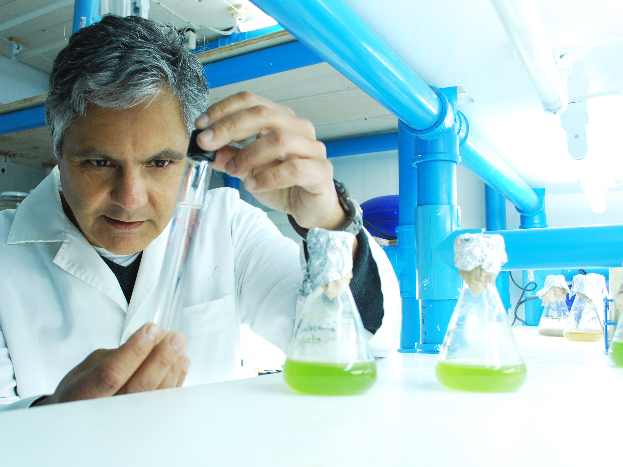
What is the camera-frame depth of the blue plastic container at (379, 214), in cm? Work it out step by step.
Edge pixels: (388, 195), (388, 239)
Physical size across the view ≈ 17.7 cm
Size in the image = 239 − 195 = 44 px
Focal length ≈ 480 px
Distance from the camera = focal length × physical size ÷ size in the image = 480 × 17.7 ÷ 44 = 193.1 cm
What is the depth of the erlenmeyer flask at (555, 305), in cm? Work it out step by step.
Edge pixels: (553, 275), (551, 335)
Physical size across the view ≈ 16.0 cm
Size in the image = √((553 − 551)² + (335 − 275)²) = 60 px
Distance from the camera = focal length × physical size ÷ size in the image = 480 × 16.0 ÷ 60 = 128.0 cm
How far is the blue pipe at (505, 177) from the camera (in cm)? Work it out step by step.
Edge pixels: (463, 142), (534, 212)
Physical size across the view ≈ 27.1 cm
Size in the image = √((534 − 463)² + (212 − 142)²) = 100 px
Distance from the camera = focal length × physical size ÷ size in the image = 480 × 27.1 ÷ 100 = 130.1 cm
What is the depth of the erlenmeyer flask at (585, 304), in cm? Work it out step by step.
Edge pixels: (590, 273), (583, 341)
Physical size across the view ≈ 14.1 cm
Size in the image = √((590 − 583)² + (341 − 273)²) = 68 px
Distance from the camera = focal length × physical size ÷ size in the image = 480 × 14.1 ÷ 68 = 99.5 cm
